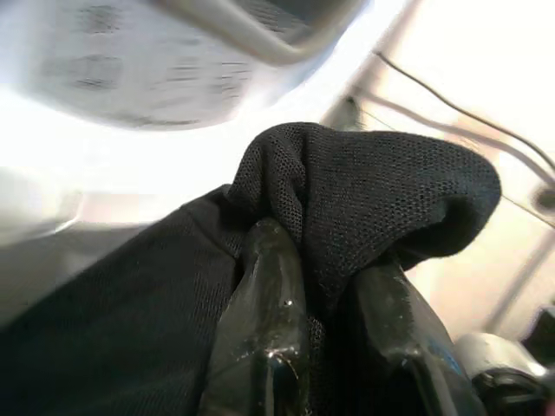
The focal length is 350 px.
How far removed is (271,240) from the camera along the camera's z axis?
76mm

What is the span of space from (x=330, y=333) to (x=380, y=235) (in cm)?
2.2

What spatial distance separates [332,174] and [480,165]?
3.0 centimetres

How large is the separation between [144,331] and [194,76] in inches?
5.98

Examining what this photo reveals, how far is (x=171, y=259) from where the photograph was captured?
0.368 ft

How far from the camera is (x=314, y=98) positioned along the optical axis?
35.6 centimetres

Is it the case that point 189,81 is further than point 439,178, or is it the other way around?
point 189,81

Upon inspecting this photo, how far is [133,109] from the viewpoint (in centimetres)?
17.9

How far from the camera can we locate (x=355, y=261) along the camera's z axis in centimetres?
6.6

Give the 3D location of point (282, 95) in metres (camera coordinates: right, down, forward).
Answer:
(0.002, -0.098, 0.315)

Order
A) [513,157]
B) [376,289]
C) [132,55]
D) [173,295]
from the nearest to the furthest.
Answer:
1. [376,289]
2. [173,295]
3. [132,55]
4. [513,157]

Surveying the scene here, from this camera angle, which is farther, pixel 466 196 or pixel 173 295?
pixel 173 295

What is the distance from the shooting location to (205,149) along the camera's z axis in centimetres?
24.6

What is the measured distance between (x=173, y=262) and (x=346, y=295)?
0.063 meters

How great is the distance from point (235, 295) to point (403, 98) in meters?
0.499

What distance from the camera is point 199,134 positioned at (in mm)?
239

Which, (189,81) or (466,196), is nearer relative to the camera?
(466,196)

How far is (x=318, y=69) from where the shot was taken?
1.123 ft

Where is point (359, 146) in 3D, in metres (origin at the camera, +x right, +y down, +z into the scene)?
(0.019, -0.014, 0.082)

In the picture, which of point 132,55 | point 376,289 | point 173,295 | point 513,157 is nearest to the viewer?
point 376,289

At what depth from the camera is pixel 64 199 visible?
5.72 inches

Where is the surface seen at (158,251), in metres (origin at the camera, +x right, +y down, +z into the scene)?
(-0.041, 0.015, 0.119)

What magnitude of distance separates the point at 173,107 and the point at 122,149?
4.0 cm
